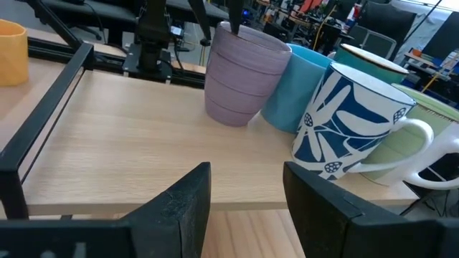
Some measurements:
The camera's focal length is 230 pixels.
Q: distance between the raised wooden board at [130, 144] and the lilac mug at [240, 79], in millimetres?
That's roughly 125mm.
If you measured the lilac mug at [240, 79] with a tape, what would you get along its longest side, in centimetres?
Approximately 11.7cm.
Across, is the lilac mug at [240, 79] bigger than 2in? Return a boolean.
True
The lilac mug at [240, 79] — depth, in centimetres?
Around 24.1cm.
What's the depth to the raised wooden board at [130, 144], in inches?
The camera is 8.3in from the raised wooden board at [130, 144].
